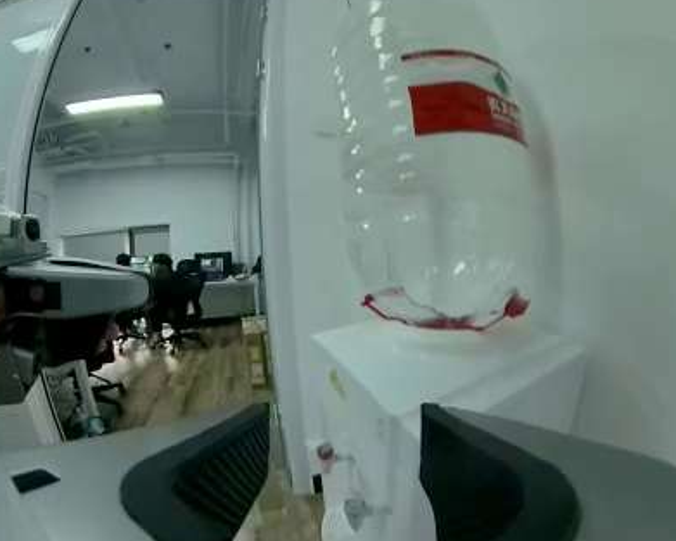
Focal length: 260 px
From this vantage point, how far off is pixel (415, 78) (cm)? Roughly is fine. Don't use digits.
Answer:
twenty-two centimetres
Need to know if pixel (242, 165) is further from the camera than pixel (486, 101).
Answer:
yes
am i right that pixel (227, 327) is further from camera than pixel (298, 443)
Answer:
yes
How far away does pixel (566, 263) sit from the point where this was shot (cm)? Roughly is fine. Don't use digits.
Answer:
twenty-eight centimetres
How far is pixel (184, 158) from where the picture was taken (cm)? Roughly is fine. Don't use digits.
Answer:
three hundred seventy-eight centimetres
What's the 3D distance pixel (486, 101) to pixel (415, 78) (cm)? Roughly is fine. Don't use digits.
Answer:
seven centimetres
